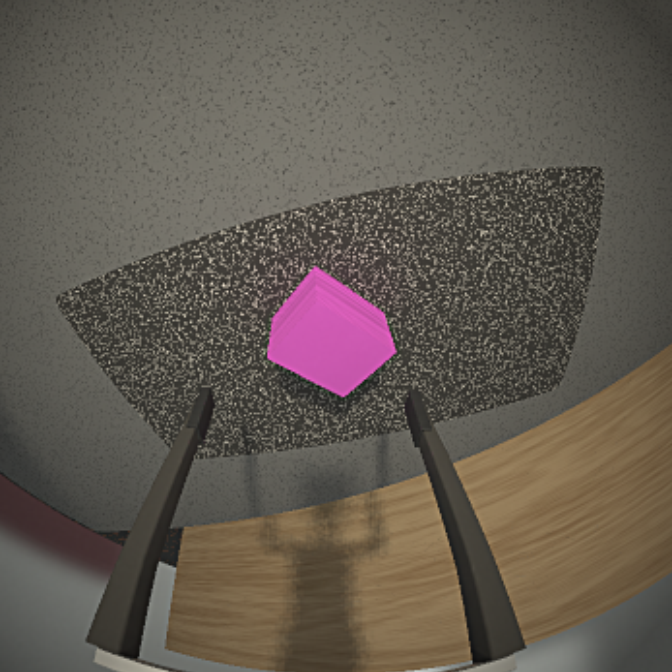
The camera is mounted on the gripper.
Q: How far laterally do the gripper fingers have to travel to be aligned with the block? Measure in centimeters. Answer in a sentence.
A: I'd say 1.0 cm right.
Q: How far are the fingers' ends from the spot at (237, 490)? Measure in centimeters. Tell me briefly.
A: roughly 26.3 cm
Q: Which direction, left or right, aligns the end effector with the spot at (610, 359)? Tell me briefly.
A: My answer: right.
